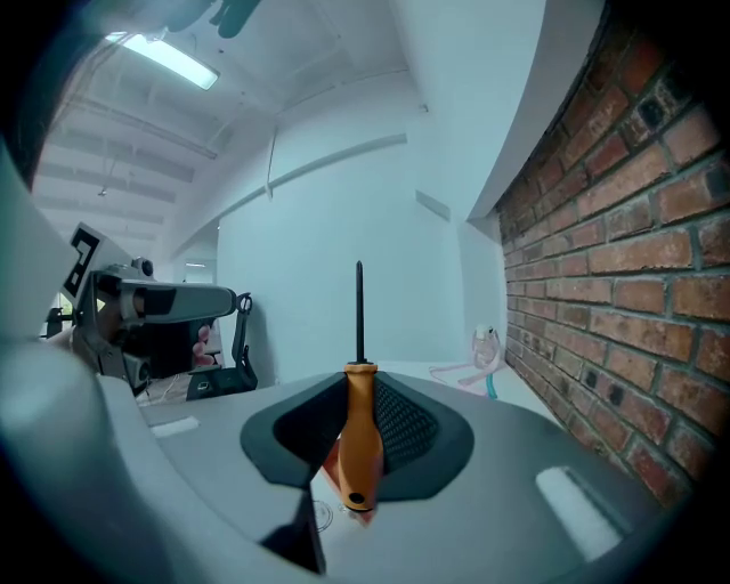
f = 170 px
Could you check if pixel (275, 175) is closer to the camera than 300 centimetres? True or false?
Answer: True.
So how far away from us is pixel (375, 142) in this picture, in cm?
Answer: 98.8 centimetres.
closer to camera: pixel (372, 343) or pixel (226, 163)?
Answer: Pixel (372, 343).
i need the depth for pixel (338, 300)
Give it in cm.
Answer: 112.3 centimetres.
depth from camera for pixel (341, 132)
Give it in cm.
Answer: 107.3 centimetres.
